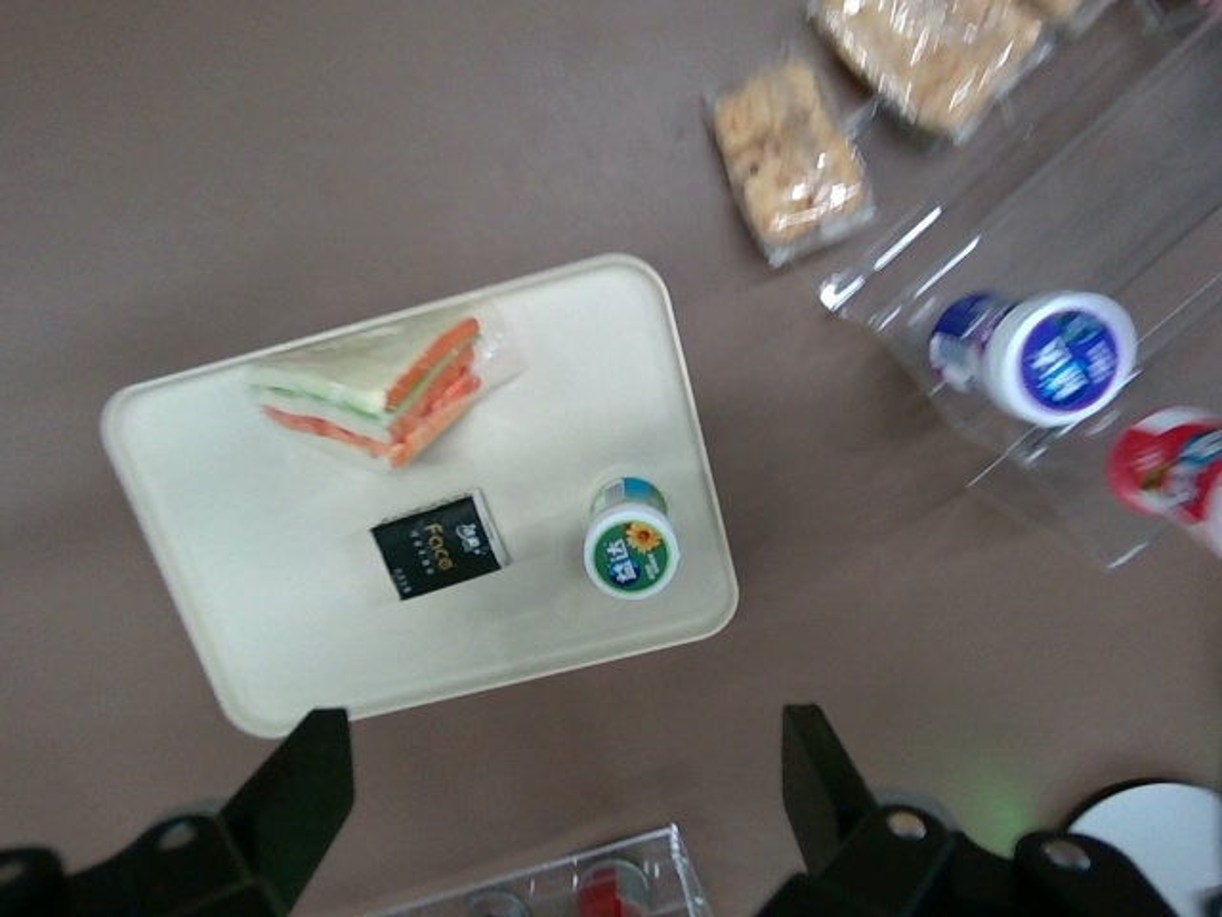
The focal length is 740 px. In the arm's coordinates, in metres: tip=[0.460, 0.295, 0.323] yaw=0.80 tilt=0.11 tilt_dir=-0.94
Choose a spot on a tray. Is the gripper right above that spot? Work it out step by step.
Tray: pixel (191, 478)
Where the gripper would land: (615, 419)
Offset right in the image ≈ -0.289 m
Offset up in the image ≈ -0.035 m
Image right, in the arm's axes = (cos(yaw), sin(yaw)) = (cos(0.80), sin(0.80)) = (0.697, 0.717)
Image up, in the arm's axes = (-sin(yaw), cos(yaw)) = (-0.717, 0.697)
Move = offset right × image right + offset up × image up = -0.289 × (0.697, 0.717) + (-0.035) × (-0.717, 0.697) = (-0.176, -0.232) m
Target = tip + move = (0.460, 0.295) + (-0.176, -0.232) = (0.284, 0.063) m
Length of the move = √((-0.176)² + (-0.232)²) = 0.291 m
Lined up (within 0.02 m)? 0.291 ≥ 0.02, so no
